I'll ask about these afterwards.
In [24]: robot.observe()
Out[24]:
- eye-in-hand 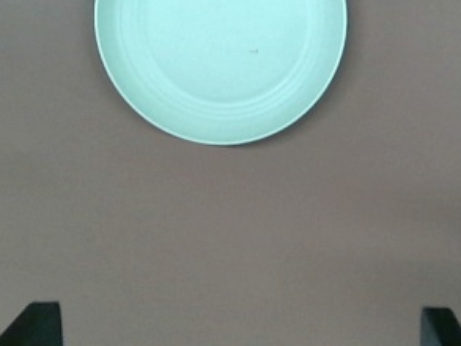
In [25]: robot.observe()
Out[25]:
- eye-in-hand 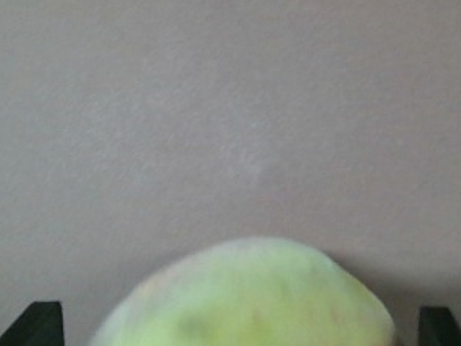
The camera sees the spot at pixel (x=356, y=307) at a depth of 15.0 cm.
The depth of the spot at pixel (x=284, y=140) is 19.9 cm.
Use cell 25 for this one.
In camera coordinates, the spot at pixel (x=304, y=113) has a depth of 19.9 cm.
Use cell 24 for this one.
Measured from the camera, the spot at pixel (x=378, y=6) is 54.1 cm away.
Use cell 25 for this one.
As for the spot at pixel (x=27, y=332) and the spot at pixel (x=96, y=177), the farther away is the spot at pixel (x=96, y=177).
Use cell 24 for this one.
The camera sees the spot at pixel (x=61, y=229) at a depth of 63.0 cm.
